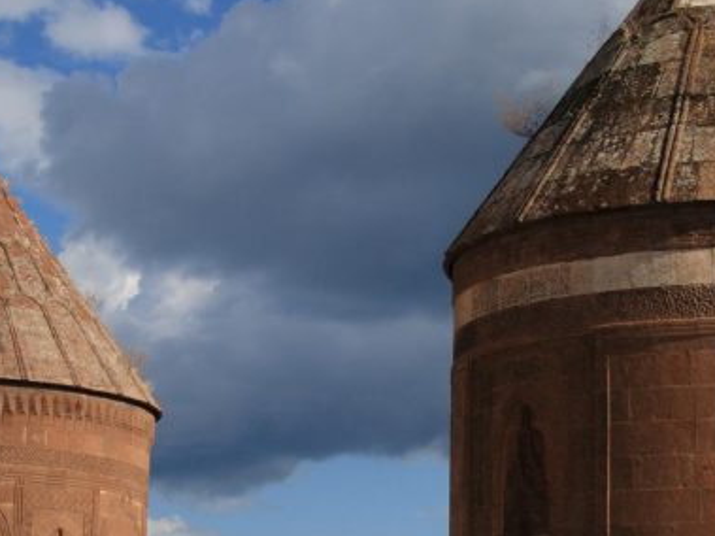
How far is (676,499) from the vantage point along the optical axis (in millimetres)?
16965

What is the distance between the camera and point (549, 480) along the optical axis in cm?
1792

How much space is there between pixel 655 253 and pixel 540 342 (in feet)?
4.52

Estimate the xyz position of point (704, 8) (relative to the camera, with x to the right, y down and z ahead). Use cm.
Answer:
(331, -247, 1959)

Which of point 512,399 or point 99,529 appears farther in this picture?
point 99,529

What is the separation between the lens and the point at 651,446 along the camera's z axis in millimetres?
17097

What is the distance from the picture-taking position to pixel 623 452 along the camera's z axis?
677 inches

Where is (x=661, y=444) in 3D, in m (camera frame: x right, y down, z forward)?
(2.55, 1.48, 17.07)

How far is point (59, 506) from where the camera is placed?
88.1 feet

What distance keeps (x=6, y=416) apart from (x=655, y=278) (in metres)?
11.7

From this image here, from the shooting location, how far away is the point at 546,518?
59.1ft

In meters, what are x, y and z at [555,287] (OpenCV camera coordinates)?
(1.74, 0.17, 17.96)

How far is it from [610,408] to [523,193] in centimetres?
232

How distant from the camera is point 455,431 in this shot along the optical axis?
19.3 meters

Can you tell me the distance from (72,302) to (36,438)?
7.96 ft

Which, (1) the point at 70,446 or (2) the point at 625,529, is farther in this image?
(1) the point at 70,446

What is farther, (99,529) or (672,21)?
(99,529)

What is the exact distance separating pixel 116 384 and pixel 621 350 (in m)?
11.8

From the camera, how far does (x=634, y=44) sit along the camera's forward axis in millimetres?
19551

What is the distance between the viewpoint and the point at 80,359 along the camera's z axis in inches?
1085

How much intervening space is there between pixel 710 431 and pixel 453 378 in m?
3.29
